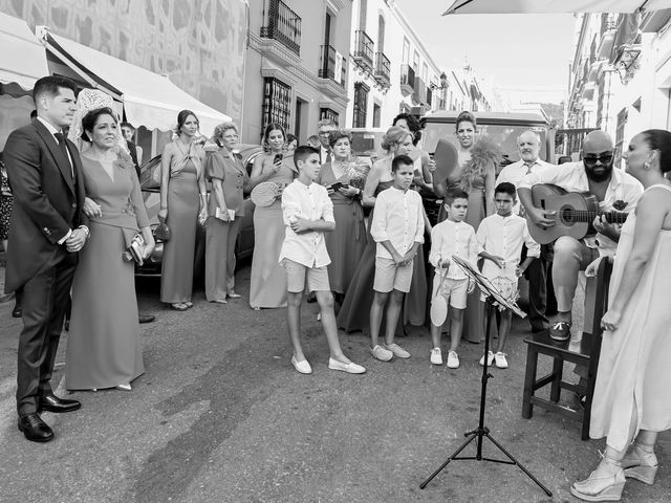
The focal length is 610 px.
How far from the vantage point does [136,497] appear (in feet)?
9.67

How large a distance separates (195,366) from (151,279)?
110 inches

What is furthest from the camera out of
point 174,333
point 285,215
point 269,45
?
point 269,45

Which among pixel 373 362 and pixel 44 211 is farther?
pixel 373 362

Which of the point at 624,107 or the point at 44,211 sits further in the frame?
the point at 624,107

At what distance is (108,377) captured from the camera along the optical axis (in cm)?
432

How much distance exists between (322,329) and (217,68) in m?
10.6

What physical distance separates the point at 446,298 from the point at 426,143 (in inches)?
173

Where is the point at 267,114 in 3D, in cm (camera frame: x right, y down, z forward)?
(-196, -397, 1783)

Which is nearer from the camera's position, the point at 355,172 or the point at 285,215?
the point at 285,215

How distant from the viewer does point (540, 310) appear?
6.16 m

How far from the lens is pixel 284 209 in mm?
4906

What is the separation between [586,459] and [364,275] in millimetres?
2803

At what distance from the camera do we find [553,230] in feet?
14.8

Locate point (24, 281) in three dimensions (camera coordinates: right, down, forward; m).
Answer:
(-1.81, 0.17, 3.58)

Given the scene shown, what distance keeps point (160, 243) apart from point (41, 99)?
10.5ft

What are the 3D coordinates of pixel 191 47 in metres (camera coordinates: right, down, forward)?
(-3.25, -4.60, 13.84)

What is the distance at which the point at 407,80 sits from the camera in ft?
115

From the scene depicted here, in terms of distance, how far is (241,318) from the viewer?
21.4 feet

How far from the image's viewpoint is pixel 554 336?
4.09 m

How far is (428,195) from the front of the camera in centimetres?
631

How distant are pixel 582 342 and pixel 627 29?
14.7 m

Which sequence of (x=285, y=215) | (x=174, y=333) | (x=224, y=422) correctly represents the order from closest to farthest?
(x=224, y=422) < (x=285, y=215) < (x=174, y=333)
